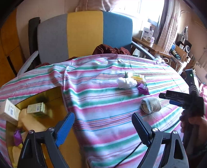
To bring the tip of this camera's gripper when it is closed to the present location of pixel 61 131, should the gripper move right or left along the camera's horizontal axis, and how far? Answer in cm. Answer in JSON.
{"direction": "left", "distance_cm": 4.4}

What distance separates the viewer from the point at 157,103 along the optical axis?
0.217 metres

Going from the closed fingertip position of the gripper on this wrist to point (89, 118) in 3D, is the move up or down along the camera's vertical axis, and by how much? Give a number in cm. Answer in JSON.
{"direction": "down", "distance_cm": 4.4}

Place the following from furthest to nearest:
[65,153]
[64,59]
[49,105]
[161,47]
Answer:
[161,47] → [64,59] → [49,105] → [65,153]

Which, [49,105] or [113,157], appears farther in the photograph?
[49,105]

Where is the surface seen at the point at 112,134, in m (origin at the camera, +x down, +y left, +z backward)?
(0.116, -0.026, -0.186)

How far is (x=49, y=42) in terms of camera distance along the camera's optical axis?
1.955 ft

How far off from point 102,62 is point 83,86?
162 millimetres

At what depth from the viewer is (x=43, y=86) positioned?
0.879 feet

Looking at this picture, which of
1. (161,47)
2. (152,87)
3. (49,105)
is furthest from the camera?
(161,47)

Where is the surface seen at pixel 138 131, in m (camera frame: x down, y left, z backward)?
(0.051, -0.044, -0.082)

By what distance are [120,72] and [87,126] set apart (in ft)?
0.907

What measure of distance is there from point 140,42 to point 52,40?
1115mm

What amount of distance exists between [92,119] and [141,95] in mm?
207

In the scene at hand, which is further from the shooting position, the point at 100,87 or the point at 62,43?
the point at 62,43

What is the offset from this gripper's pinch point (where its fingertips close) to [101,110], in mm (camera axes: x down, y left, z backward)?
(25, 2, -100)

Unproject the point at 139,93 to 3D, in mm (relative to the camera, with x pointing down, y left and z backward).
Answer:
(13, -146, -293)

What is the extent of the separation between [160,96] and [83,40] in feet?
2.700

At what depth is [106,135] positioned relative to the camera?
18.2 centimetres

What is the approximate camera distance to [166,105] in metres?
0.263

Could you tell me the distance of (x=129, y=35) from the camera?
0.746 meters

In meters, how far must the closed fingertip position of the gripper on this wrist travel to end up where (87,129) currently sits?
0.092

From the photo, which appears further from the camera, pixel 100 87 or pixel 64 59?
pixel 64 59

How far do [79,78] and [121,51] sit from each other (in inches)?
15.96

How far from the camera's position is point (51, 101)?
22.9 cm

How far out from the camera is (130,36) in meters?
0.758

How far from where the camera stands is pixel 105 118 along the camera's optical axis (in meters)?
0.215
